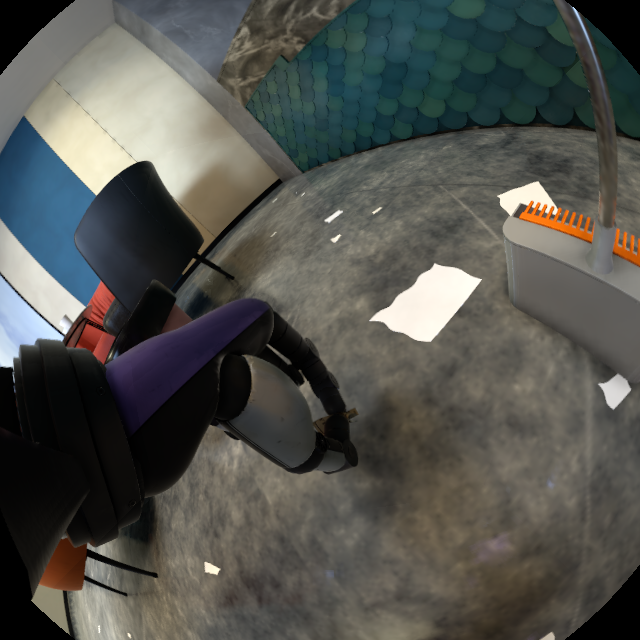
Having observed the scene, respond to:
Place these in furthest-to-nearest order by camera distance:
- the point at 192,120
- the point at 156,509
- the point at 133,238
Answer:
the point at 192,120, the point at 133,238, the point at 156,509

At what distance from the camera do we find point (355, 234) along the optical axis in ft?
2.10

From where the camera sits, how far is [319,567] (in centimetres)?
20.3

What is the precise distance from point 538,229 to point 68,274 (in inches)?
127.66

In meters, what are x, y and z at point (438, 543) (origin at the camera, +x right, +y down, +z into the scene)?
(0.128, 0.242, 0.160)

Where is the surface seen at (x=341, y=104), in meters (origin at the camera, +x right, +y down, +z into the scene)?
(0.116, -1.167, 0.945)

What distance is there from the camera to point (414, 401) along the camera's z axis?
0.29 meters

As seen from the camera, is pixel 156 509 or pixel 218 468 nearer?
pixel 218 468

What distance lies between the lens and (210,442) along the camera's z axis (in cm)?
48.9

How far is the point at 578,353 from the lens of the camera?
0.17 meters

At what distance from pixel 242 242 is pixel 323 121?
95.0 cm

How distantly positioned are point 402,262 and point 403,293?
86mm

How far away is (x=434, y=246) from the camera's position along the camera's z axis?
430 millimetres

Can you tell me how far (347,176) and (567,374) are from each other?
46.12 inches

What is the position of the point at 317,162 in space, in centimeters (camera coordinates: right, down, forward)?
(-1.9, -119.8, 157.9)

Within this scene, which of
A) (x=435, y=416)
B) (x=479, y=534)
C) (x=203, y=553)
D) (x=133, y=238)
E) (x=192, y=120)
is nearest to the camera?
(x=479, y=534)

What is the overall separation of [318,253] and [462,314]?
0.48 m

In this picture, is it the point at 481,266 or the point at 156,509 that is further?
the point at 156,509

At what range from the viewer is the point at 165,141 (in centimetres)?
153.0

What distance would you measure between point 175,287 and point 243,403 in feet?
8.55

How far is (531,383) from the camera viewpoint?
0.20 metres

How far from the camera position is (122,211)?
631 millimetres
